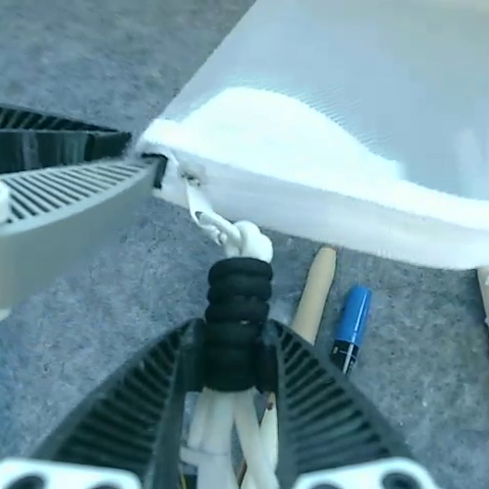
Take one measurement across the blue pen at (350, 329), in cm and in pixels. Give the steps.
True size ≈ 1.1 cm
Opposite edges: (336, 326), (363, 332)
Size in pixels = √((363 − 336)² + (332 − 326)²) = 28 px
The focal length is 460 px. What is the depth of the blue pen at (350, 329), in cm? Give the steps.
Distance = focal length × true size / size in pixels = 460 × 1.1 / 28 = 18.1 cm
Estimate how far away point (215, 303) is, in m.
0.126
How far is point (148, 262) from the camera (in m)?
0.231
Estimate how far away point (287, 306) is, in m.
0.204
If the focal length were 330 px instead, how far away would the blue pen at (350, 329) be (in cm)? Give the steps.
Distance = focal length × true size / size in pixels = 330 × 1.1 / 28 = 13.0 cm
